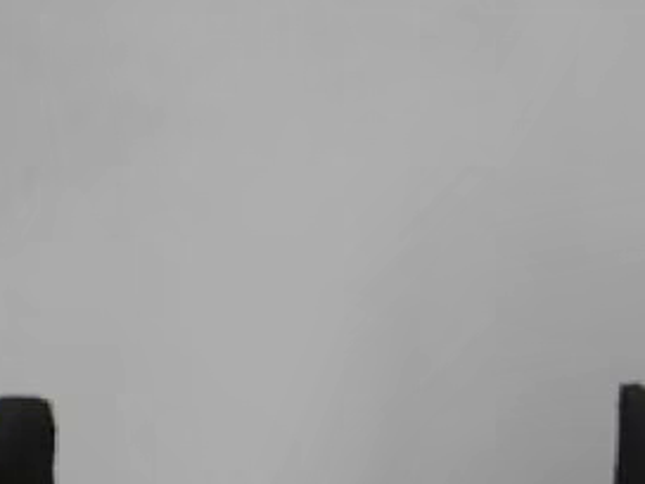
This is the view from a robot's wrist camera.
- the point at (591, 219) depth value: 0.417 metres
- the point at (572, 193) distance from lens: 0.424 metres
- camera-to-point at (615, 119) distance: 0.442 metres
